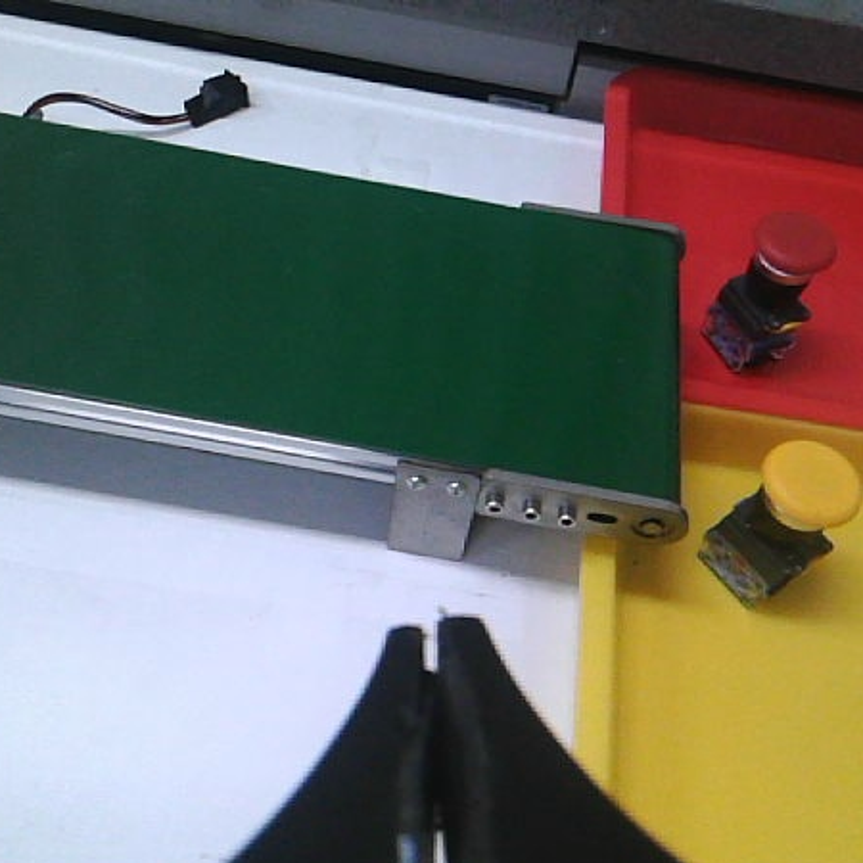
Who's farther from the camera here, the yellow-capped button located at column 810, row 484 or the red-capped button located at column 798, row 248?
red-capped button
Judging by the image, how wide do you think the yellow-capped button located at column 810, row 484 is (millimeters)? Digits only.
36
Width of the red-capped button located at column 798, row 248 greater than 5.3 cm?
no
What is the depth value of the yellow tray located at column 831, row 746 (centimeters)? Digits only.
38.0
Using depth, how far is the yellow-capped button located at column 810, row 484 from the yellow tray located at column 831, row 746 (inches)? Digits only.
4.3
